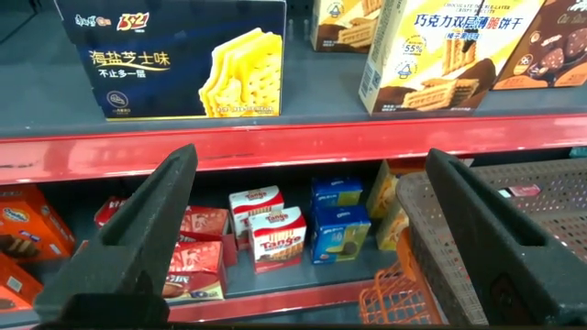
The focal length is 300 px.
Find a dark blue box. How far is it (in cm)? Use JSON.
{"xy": [174, 55], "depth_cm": 24.3}
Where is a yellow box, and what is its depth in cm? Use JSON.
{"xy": [440, 50], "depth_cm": 25.9}
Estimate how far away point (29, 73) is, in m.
0.33
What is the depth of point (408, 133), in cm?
31.6
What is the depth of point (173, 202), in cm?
9.6
